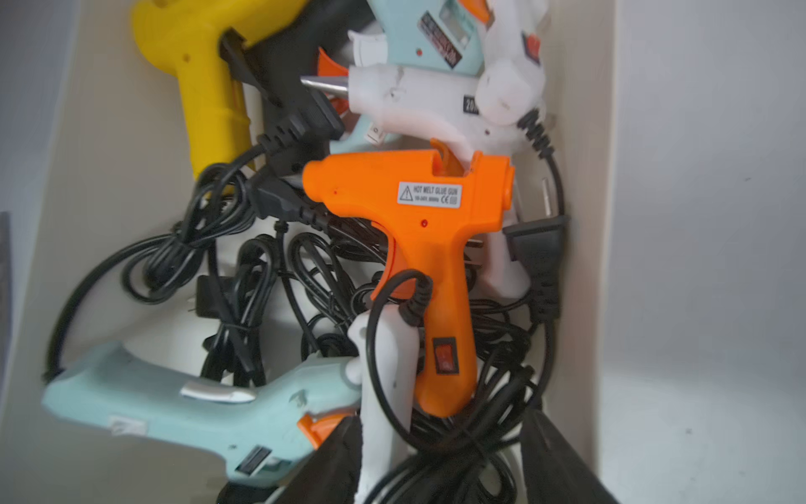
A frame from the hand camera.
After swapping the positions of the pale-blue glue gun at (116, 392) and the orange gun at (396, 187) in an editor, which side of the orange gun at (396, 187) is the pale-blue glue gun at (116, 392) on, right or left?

right

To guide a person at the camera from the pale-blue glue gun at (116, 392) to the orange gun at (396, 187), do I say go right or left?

right

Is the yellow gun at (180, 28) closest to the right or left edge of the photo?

left

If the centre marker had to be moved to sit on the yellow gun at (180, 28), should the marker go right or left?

left

